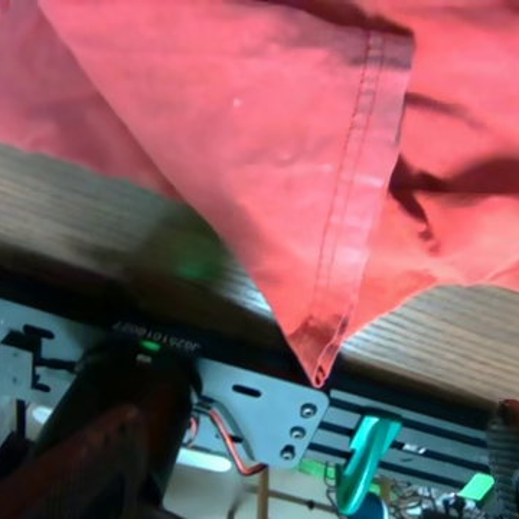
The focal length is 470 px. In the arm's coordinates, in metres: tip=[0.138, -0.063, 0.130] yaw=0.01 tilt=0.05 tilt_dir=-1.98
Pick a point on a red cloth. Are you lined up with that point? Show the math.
Red cloth: at (411, 144)
Where the gripper would land: (322, 206)
Offset right in the image ≈ 0.038 m
Offset up in the image ≈ 0.022 m
Image right, in the arm's axes = (cos(yaw), sin(yaw)) = (cos(0.01), sin(0.01)) = (1.000, 0.010)
Image up, in the arm's axes = (-sin(yaw), cos(yaw)) = (-0.010, 1.000)
Move = offset right × image right + offset up × image up = 0.038 × (1.000, 0.010) + 0.022 × (-0.010, 1.000) = (0.038, 0.022) m
Goal = tip + move = (0.138, -0.063) + (0.038, 0.022) = (0.176, -0.041) m
Length of the move = √(0.038² + 0.022²) = 0.044 m
Lined up (within 0.02 m)? 0.044 ≥ 0.02, so no
